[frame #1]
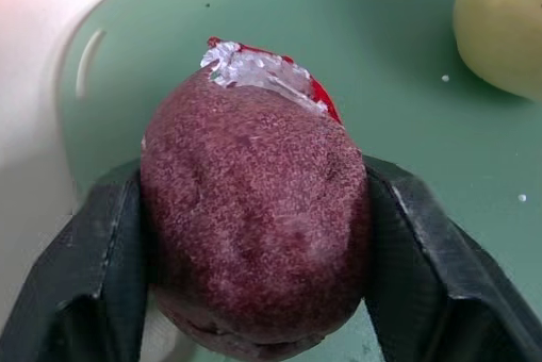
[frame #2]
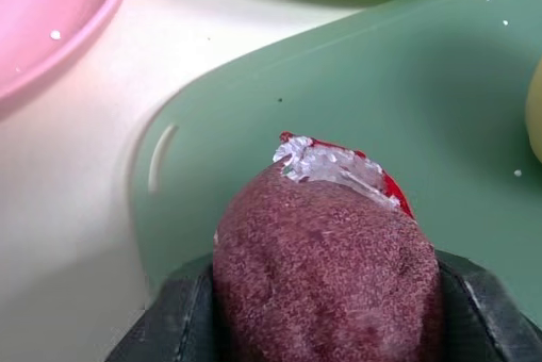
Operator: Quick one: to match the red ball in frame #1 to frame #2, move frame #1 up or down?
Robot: down
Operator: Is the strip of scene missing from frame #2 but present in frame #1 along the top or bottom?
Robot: bottom
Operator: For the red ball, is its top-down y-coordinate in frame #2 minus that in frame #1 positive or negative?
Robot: positive
